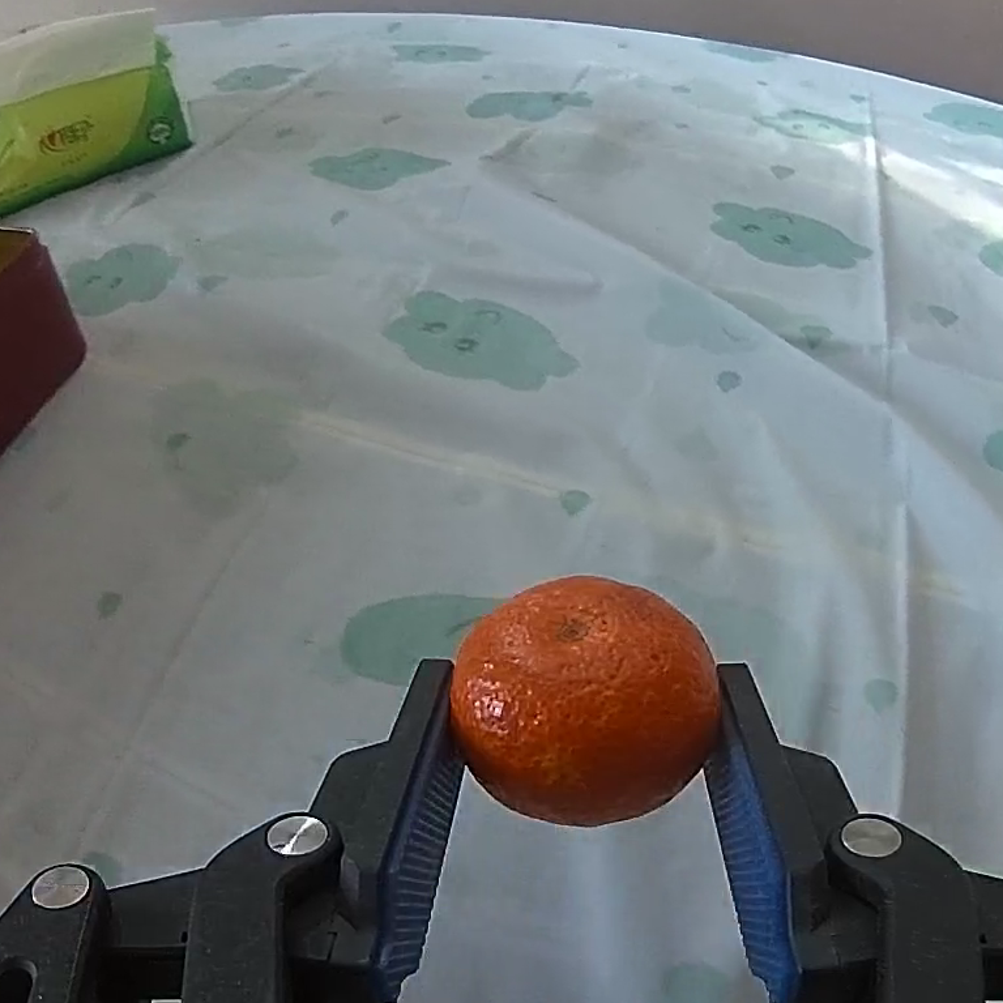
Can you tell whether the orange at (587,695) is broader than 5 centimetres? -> no
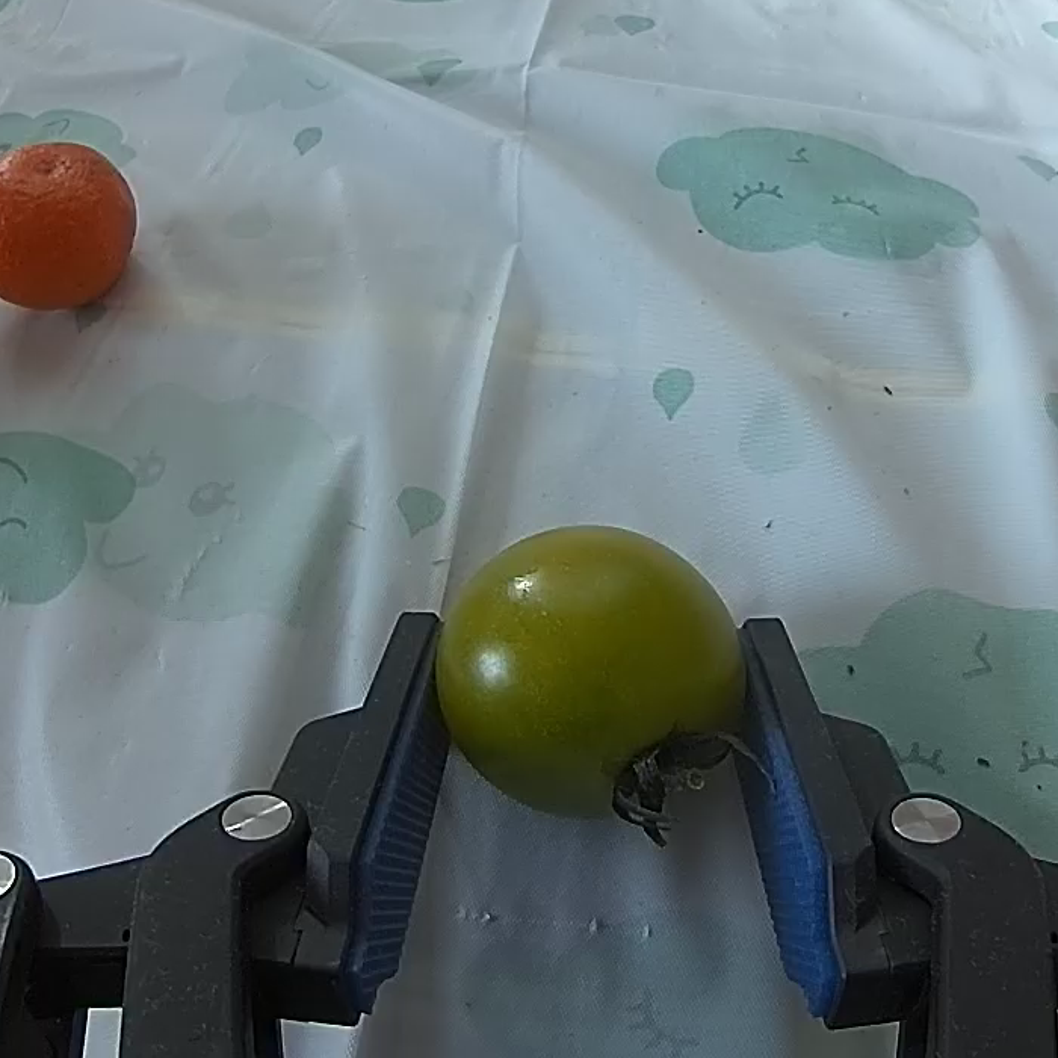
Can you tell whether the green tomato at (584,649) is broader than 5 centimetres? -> no
